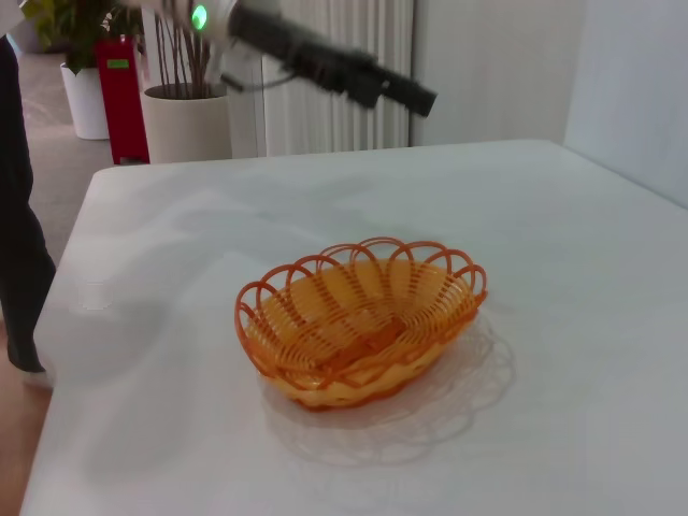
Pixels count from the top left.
**Work out which of the spot at pixel [371, 425] and the spot at pixel [590, 218] is closer to the camera.**
spot at pixel [371, 425]

**Depth ordering question: the spot at pixel [185, 118] in front of the spot at pixel [292, 438] relative to the camera?**
No

**What distance separates the spot at pixel [257, 189] from the camera, in cm? Round it. Digits only.**
74

**Distance of the spot at pixel [257, 189] relative to the spot at pixel [371, 425], in cm? Round it. Digits only.**
43

**For this image, determine the depth of the spot at pixel [355, 484]. [cm] Round it. Digits only.**
33

**Distance of the spot at pixel [355, 484] relative to the spot at pixel [590, 218], in cm? Round it. Digits only.**
43

**Range to the spot at pixel [567, 252], in cm? Round it. Digits only.**
58

